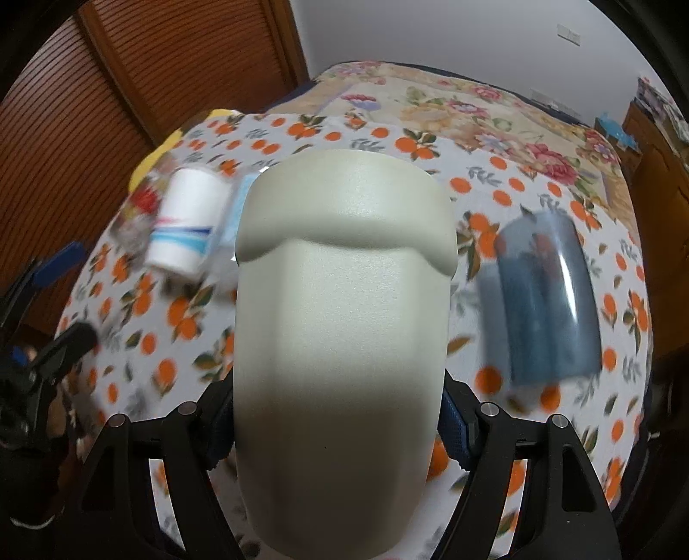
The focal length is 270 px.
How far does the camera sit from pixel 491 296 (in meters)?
0.167

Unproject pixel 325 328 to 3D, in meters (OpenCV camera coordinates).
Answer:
(-0.003, 0.011, 0.067)

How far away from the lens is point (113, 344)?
195 mm

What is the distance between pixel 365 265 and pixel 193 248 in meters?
0.160

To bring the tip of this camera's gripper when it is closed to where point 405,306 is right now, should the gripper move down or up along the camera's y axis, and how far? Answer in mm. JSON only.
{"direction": "up", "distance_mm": 31}

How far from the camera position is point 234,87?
29.02 inches

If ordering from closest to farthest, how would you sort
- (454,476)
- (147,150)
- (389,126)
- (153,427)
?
(153,427)
(454,476)
(389,126)
(147,150)

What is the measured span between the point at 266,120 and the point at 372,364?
36.1 cm

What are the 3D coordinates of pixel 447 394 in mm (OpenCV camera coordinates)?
(40, 39, 84)

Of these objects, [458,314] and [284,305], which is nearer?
[284,305]

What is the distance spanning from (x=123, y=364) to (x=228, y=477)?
149 mm

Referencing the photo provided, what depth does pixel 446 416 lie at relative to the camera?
80 mm

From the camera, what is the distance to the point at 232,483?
136 millimetres

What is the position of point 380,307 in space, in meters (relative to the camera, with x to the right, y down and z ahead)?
(0.011, 0.006, 0.069)

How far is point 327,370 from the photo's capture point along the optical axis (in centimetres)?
6.6

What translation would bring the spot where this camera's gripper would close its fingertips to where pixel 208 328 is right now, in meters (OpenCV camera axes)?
(-0.102, -0.003, 0.059)

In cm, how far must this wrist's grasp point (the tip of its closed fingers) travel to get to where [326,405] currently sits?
6.5

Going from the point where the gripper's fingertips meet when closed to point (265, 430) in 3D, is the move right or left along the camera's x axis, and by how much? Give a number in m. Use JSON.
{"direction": "left", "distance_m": 0.022}

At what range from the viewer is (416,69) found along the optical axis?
2.816 feet

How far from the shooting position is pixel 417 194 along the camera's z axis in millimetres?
77

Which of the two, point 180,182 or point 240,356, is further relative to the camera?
point 180,182

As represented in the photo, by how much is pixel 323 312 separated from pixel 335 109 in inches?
33.78

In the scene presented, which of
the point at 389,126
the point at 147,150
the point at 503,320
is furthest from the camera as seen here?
the point at 147,150

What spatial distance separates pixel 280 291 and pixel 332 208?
27 millimetres

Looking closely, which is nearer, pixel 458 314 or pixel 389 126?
pixel 458 314

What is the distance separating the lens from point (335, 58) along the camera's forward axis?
1543 millimetres

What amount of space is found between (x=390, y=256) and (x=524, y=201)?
0.218 meters
